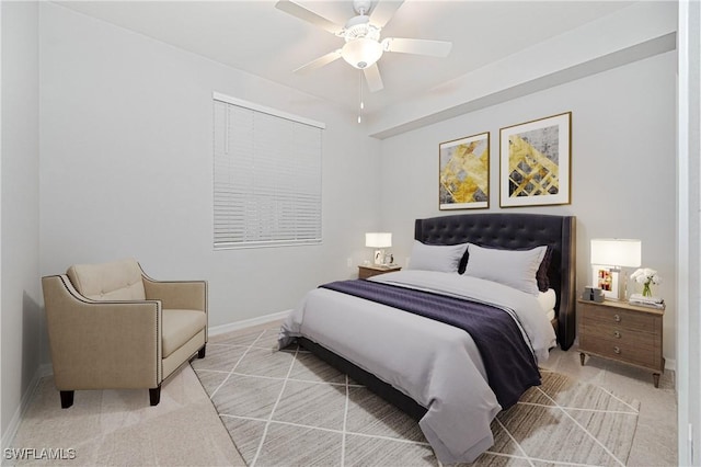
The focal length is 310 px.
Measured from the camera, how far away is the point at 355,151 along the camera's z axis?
464 cm

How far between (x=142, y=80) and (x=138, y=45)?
0.30 m

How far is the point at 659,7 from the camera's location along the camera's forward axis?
7.58 ft

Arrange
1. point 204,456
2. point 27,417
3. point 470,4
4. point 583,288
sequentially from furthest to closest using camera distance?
point 583,288
point 470,4
point 27,417
point 204,456

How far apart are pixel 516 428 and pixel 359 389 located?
38.5 inches

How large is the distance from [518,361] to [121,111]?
362 centimetres

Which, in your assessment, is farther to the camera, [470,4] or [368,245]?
[368,245]

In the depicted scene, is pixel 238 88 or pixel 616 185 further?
pixel 238 88

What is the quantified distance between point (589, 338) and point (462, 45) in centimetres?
279

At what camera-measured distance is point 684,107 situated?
33.4 inches

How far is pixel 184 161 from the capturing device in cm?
306

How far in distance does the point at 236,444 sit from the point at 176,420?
1.56 ft

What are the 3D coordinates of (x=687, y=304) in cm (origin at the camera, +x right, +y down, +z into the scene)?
(91, 19, 84)

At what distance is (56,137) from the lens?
2.41 metres

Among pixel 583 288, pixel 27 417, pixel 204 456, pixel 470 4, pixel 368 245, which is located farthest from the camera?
pixel 368 245

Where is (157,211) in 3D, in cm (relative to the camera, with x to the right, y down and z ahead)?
(-180, -21, 289)

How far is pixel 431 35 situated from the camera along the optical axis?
2.79 meters

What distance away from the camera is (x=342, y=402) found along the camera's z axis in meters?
2.04

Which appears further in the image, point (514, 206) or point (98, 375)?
point (514, 206)

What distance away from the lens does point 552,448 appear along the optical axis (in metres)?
1.61

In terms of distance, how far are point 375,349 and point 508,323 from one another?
2.85ft

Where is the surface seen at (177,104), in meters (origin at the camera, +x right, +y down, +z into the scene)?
(-1.67, -1.25, 3.02)

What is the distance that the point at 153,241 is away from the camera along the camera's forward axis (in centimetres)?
288
